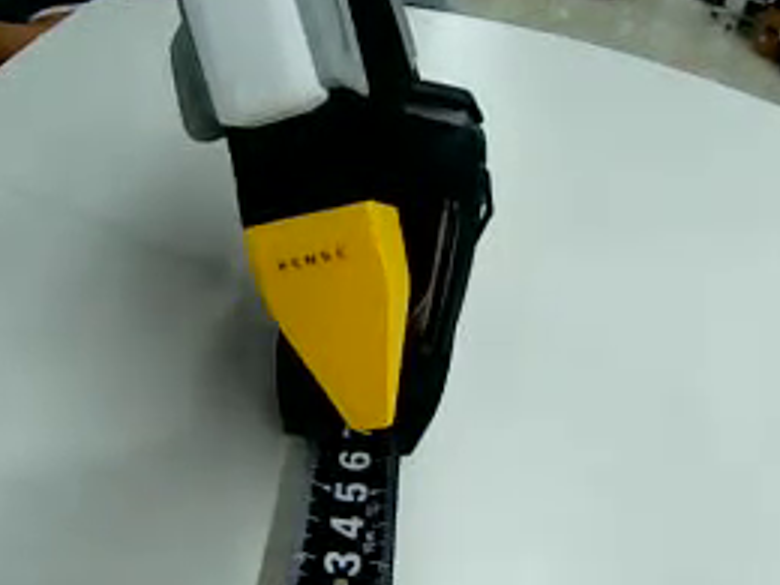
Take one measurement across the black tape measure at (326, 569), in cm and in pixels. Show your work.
Physical span ≈ 2.1 cm
Endpoints: (291, 567), (390, 574)
Apparent span = √((390 − 291)² + (574 − 567)²) = 99 px
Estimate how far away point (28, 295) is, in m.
0.21
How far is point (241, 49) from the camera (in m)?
0.10
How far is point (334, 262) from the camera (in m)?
0.12
